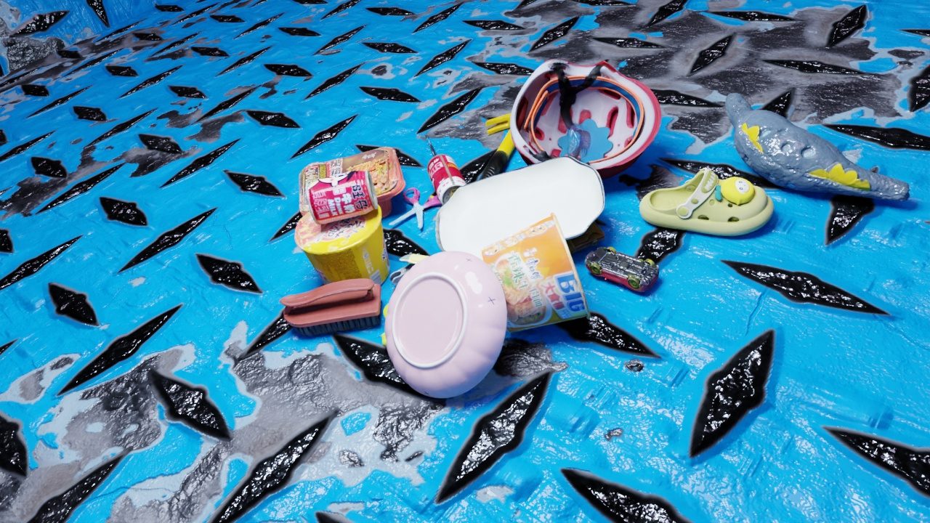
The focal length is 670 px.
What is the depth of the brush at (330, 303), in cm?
97.7
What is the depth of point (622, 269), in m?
0.931
